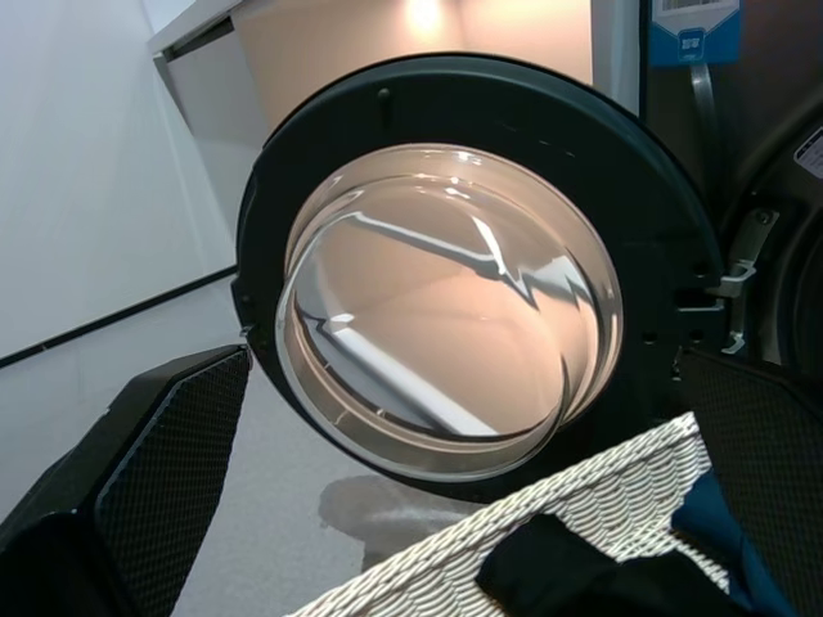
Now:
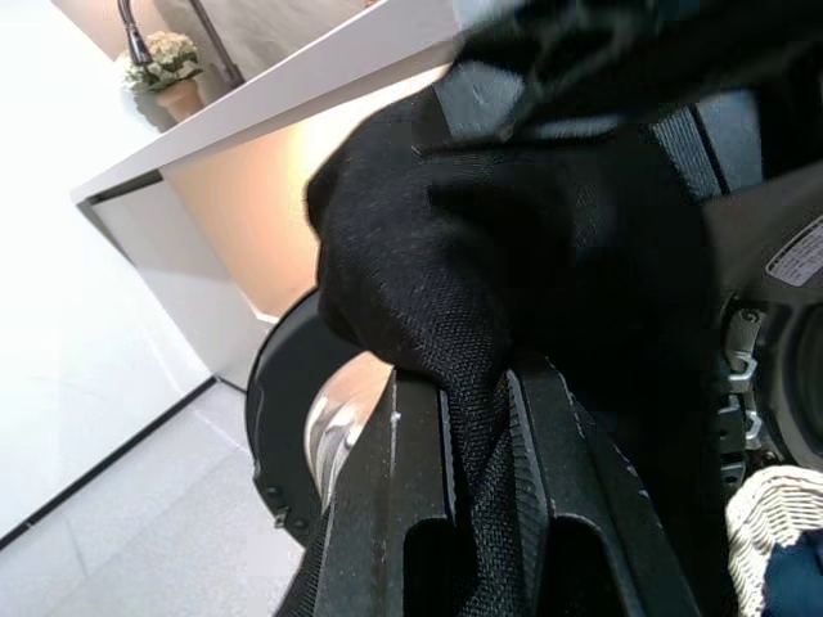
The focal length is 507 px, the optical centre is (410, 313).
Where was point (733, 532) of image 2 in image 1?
[678, 436]
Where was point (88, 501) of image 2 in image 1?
[99, 342]
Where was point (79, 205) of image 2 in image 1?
[155, 60]
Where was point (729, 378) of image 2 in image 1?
[721, 278]
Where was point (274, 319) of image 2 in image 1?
hidden
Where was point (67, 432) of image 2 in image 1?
[96, 274]
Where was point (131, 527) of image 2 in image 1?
[131, 371]
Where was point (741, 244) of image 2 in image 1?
[774, 120]
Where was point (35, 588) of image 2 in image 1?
[37, 398]
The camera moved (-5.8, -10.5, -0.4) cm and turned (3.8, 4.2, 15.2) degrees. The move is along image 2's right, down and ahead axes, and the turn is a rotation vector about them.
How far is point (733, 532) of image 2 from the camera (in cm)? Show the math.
In image 1: (678, 436)
Lens distortion: small
Corrected for the turn = (678, 436) rotated by (-3.8, -4.2, -15.2) degrees = (662, 398)
Shift in y = 398 - 532 = -134 px
Pixels from centre = 398 - 313 = 85 px
Depth = (focal length · move down - pixels from centre · move ahead) / shift = (507 · (-10.5) - 85 · (-0.4)) / (-134) = (-5323.5 - (-34)) / (-134) = -5289.5 / (-134) = 39.5 cm
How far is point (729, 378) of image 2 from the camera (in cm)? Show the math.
In image 1: (721, 278)
Lens distortion: small
Corrected for the turn = (721, 278) rotated by (-3.8, -4.2, -15.2) degrees = (656, 240)
Shift in y = 240 - 378 = -138 px
Pixels from centre = 240 - 313 = -73 px
Depth = (focal length · move down - pixels from centre · move ahead) / shift = (507 · (-10.5) - (-73) · (-0.4)) / (-138) = (-5323.5 - 29.2) / (-138) = -5352.7 / (-138) = 38.8 cm
